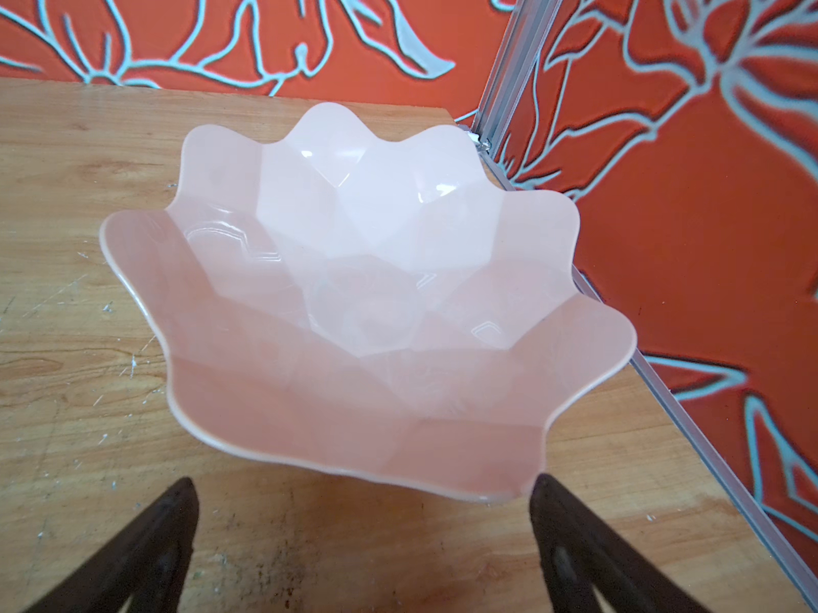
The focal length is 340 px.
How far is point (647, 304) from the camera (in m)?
0.301
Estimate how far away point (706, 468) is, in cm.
19.5
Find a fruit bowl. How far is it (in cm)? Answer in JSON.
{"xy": [381, 333], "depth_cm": 21.8}
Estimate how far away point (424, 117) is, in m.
0.433
